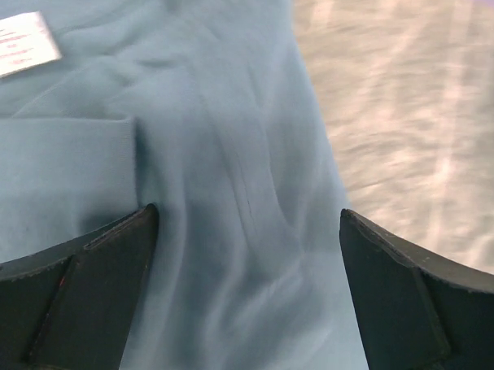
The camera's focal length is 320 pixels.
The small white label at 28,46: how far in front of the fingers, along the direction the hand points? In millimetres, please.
42 mm.
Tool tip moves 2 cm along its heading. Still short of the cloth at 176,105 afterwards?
Yes.
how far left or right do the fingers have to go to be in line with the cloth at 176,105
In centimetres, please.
Left by 4 cm.
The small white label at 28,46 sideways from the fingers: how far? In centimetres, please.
Left by 9 cm.
